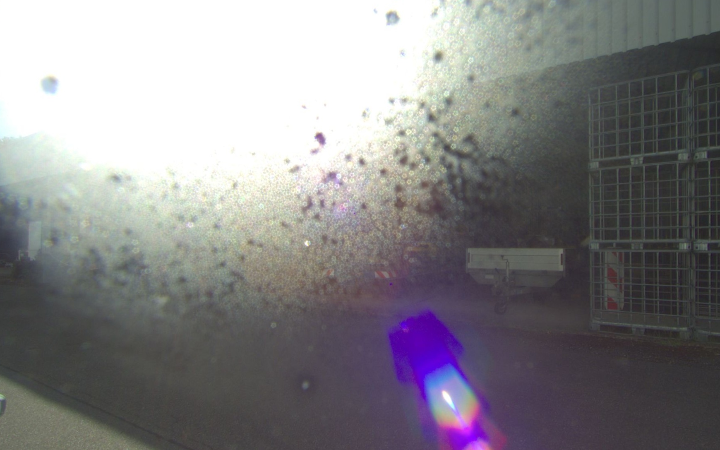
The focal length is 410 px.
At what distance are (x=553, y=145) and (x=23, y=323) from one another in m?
15.7

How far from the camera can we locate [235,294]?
33.1ft

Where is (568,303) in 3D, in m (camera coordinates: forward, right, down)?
(8.57, 4.46, 1.61)

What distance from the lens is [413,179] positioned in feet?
69.4

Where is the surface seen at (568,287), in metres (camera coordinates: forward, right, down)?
(8.67, 4.51, 1.30)

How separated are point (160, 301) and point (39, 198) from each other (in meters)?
33.1

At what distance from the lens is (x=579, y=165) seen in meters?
17.2

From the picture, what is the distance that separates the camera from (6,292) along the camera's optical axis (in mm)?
11600

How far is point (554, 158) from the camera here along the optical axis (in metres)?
16.4

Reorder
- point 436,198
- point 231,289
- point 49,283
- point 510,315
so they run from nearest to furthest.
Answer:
point 510,315, point 231,289, point 49,283, point 436,198

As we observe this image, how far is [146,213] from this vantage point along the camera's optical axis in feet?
65.8

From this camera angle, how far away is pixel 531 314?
23.9 ft

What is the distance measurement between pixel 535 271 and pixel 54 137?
1773cm

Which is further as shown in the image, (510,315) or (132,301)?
(132,301)

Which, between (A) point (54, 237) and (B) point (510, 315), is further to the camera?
(A) point (54, 237)

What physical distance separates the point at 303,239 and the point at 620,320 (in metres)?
6.88

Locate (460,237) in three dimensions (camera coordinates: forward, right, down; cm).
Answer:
(1263, 315, 38)

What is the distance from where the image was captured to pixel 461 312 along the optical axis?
24.8 feet

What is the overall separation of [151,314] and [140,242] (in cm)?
797

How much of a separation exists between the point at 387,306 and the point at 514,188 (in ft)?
47.3

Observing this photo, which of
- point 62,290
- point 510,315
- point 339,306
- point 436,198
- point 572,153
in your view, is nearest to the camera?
point 510,315

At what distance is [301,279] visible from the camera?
10364 millimetres

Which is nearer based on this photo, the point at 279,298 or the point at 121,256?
the point at 279,298
